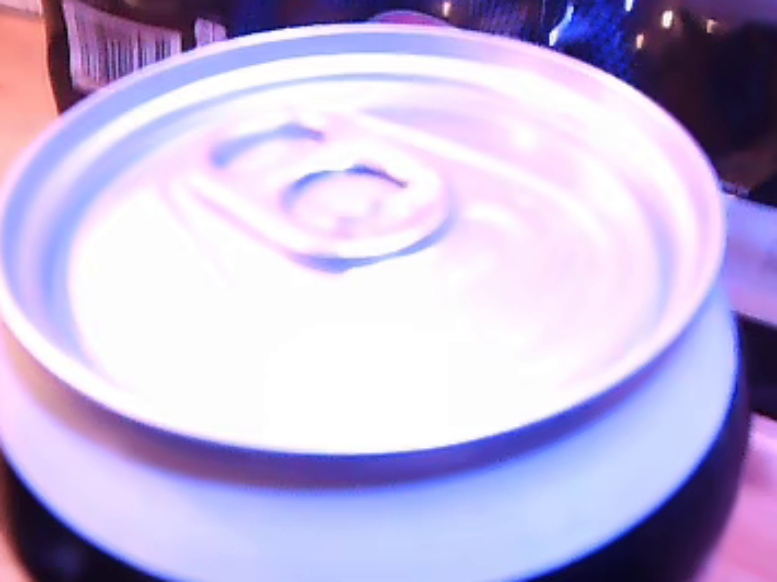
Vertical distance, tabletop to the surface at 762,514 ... 0 millimeters.
